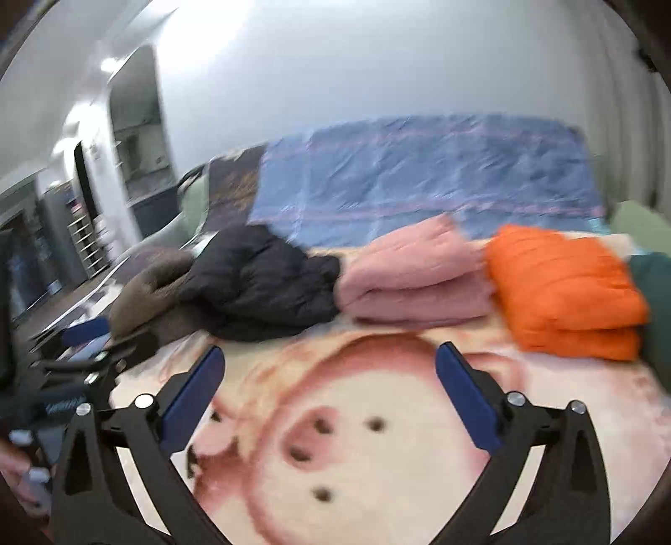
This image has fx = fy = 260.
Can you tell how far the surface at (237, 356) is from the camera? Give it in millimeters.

357 mm

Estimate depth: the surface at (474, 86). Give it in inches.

32.0 in

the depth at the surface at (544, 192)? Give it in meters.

0.727 m

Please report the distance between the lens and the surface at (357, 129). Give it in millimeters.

997 mm

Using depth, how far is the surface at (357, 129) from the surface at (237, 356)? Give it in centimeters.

102.0 cm

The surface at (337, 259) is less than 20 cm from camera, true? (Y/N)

N

